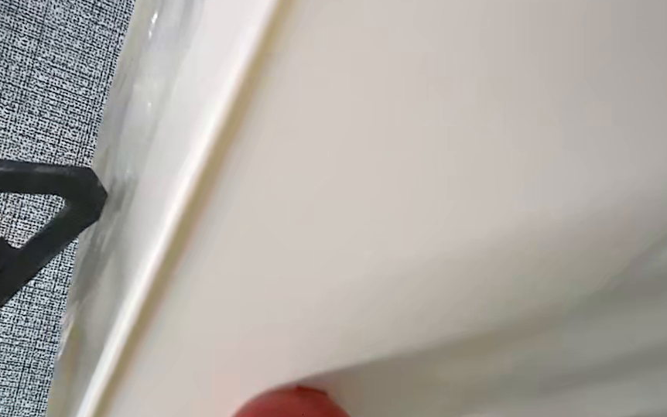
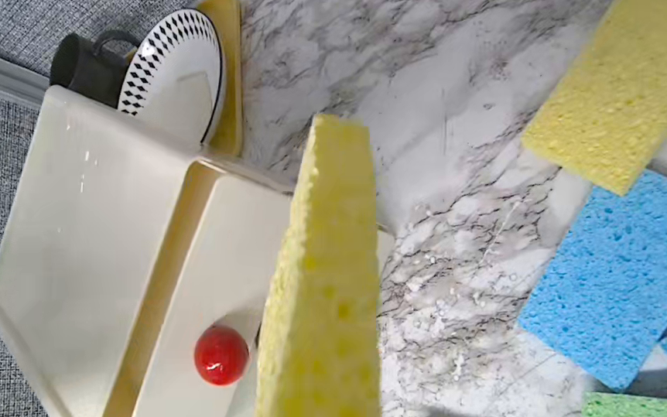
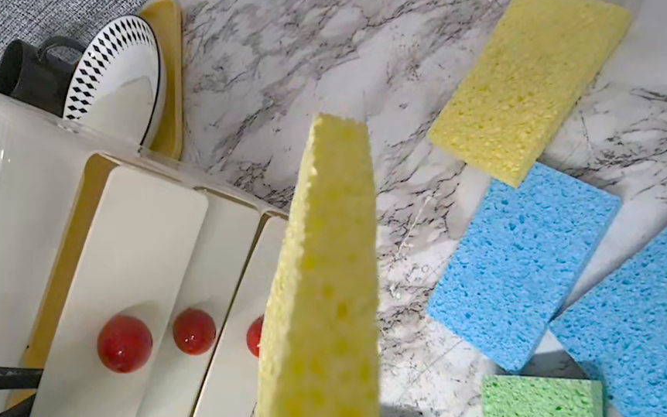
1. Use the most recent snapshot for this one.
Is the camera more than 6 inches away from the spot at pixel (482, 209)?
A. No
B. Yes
B.
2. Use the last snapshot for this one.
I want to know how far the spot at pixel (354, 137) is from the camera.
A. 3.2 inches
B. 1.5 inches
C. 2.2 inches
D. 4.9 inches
D.
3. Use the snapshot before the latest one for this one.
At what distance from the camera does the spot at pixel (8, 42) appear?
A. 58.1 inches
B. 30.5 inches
B.
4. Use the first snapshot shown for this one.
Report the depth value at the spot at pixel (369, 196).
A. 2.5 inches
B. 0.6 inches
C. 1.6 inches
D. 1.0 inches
A.
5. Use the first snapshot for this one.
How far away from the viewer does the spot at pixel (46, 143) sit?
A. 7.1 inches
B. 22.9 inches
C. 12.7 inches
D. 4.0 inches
B.
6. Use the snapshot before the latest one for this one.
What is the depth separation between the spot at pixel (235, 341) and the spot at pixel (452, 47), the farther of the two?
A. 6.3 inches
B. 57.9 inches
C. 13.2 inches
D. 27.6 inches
A.
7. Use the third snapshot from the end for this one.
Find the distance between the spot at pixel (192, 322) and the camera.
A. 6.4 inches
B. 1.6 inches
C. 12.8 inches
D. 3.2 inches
D.
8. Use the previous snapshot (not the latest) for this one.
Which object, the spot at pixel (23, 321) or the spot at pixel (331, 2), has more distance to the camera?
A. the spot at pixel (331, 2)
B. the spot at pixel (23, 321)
A.
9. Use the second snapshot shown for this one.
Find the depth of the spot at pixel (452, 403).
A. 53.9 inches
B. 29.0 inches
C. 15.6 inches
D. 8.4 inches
C.
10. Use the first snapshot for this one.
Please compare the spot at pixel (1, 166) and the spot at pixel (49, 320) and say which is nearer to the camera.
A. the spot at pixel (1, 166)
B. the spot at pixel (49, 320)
A.
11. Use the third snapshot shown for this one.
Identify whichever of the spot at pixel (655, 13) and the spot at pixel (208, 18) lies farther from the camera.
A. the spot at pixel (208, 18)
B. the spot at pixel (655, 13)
A.
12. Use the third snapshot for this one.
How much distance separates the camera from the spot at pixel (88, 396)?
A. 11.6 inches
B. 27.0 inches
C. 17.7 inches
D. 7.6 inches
A.
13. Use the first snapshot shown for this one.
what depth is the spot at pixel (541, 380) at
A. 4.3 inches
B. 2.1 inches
A.
